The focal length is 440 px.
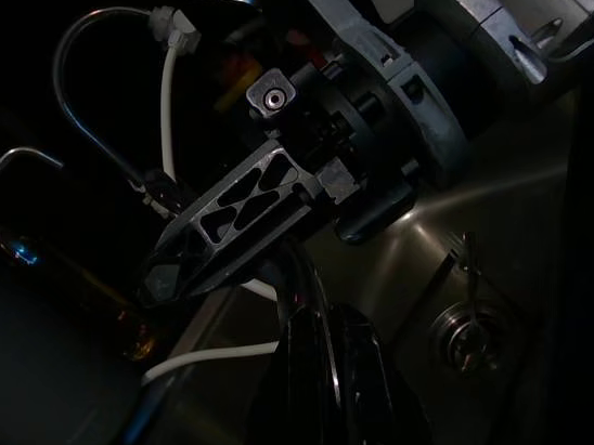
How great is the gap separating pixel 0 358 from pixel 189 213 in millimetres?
320

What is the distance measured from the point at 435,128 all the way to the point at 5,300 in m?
0.393

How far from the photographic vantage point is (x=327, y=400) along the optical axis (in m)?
0.074

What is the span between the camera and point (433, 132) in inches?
5.29

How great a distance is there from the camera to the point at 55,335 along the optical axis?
395 millimetres

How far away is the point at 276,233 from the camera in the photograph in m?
0.142

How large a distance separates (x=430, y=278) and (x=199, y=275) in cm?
51.4

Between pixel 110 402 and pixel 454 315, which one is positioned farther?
pixel 454 315

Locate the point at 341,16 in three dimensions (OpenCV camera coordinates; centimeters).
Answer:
(1.4, -6.2, 13.4)

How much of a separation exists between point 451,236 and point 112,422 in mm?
480

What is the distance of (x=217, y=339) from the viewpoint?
0.494m

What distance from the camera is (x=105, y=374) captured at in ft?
1.359

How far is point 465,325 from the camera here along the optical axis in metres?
0.511

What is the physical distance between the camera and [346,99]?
0.133m

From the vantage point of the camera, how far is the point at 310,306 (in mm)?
104

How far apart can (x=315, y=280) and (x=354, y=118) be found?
0.050 metres

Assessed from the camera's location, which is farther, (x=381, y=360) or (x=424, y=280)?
(x=424, y=280)

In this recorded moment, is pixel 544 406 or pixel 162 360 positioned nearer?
pixel 544 406

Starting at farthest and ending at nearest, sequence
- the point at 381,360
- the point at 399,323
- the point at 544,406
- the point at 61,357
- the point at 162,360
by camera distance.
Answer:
the point at 399,323 → the point at 162,360 → the point at 61,357 → the point at 544,406 → the point at 381,360

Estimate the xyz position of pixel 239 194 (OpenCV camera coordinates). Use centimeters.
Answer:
(-1.9, -0.9, 14.3)

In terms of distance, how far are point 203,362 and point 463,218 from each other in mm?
402

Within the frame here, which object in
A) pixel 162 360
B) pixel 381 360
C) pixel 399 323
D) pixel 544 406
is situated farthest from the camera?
pixel 399 323

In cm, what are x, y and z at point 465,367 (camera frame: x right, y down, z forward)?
(18.6, 16.1, 48.4)
